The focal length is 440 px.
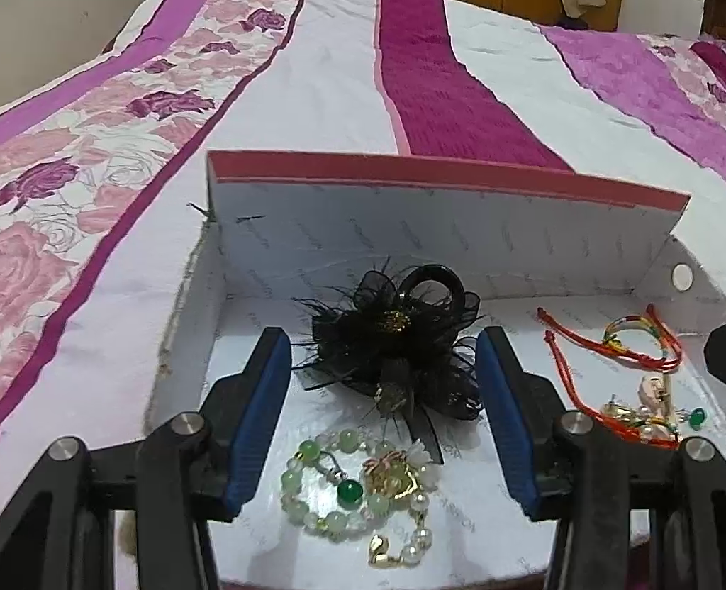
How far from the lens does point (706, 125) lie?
2.283 ft

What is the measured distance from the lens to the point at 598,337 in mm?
227

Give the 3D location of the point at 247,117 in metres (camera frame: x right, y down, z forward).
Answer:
(-0.130, -0.192, 0.440)

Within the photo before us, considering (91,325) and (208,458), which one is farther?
(91,325)

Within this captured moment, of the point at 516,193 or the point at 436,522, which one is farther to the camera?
the point at 516,193

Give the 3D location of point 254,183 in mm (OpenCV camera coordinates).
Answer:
(-50, -50, 188)

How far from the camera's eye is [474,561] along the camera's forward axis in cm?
13.6

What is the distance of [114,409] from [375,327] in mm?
124

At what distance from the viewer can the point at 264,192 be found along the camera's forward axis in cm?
19.2

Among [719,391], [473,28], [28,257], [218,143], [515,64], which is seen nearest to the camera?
[719,391]

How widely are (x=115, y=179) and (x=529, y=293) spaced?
0.320m

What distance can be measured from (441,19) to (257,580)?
3.786 ft

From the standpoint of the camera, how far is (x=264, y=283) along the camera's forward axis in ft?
0.756

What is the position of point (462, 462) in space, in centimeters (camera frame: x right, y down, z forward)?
(4.0, 7.1, 17.0)

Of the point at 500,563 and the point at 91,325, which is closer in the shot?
the point at 500,563

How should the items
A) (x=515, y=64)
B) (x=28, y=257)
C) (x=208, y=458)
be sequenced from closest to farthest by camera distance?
(x=208, y=458), (x=28, y=257), (x=515, y=64)

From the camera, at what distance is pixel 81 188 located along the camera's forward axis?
0.949ft

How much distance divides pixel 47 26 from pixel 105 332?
2.032 meters

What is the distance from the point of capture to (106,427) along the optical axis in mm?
163

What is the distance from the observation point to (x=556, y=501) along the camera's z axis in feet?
0.217

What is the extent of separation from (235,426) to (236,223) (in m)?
0.141

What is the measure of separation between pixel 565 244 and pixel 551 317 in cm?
4.3

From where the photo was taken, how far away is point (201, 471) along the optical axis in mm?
71
